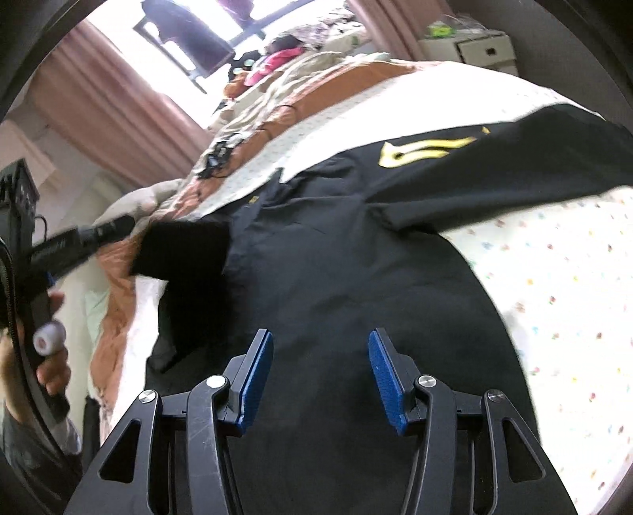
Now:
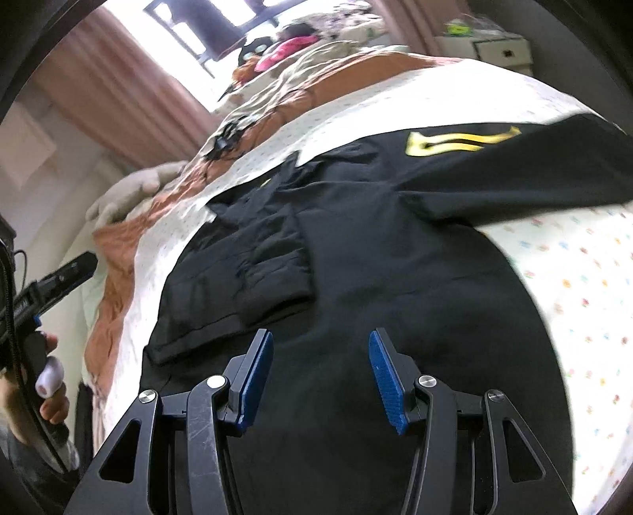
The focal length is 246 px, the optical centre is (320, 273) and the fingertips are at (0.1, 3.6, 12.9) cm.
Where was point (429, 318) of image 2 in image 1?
[392, 323]
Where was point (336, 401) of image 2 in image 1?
[324, 403]
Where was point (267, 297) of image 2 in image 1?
[256, 307]
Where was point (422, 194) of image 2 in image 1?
[386, 206]
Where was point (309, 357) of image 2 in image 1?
[296, 361]
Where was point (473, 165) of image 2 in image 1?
[437, 172]
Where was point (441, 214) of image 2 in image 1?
[403, 224]
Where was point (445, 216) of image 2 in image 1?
[408, 225]
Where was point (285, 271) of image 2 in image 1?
[271, 283]
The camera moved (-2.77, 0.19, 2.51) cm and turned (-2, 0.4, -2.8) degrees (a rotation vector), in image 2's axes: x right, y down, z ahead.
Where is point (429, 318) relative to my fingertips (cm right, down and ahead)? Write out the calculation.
Same point in image 1: (392, 323)
Lens distortion: too large to triangulate
Estimated depth: about 17.0 cm
Right of the camera: about 8.2 cm
Down from the camera: about 3.4 cm
From the fingertips = (right, down, depth) - fingertips = (8.2, 3.4, 17.0) - (0.1, 3.6, 12.9) = (8.1, -0.2, 4.1) cm
Would closing now pinch that exact spot? no
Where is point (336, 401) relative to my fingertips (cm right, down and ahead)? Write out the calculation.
Same point in image 1: (324, 403)
Lens distortion: too large to triangulate
Estimated depth: about 17.2 cm
Right of the camera: about 1.3 cm
Down from the camera: about 10.0 cm
From the fingertips = (right, down, depth) - fingertips = (1.3, 10.0, 17.2) - (0.1, 3.6, 12.9) = (1.2, 6.4, 4.3) cm
Would closing now pinch that exact spot? no
